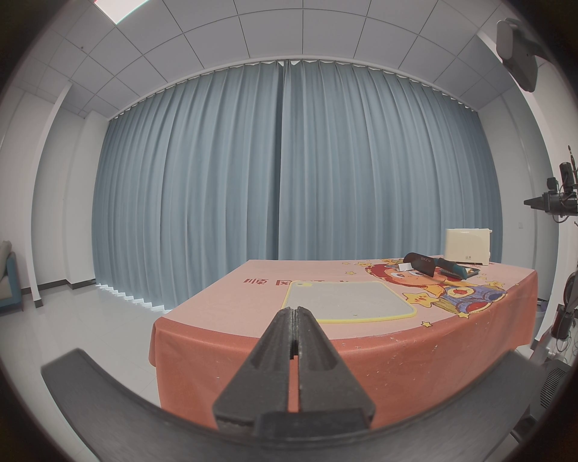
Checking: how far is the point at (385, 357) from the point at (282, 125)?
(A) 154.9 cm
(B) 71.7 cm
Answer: A
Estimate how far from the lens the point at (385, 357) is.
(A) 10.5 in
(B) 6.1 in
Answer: B
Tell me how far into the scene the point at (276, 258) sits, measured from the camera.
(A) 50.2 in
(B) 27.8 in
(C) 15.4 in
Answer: A
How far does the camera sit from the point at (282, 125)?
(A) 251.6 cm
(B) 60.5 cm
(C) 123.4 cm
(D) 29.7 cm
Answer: C
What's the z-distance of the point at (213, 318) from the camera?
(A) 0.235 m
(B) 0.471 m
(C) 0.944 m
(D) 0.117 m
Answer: A
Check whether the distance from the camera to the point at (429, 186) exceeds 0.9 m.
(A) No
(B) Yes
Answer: B
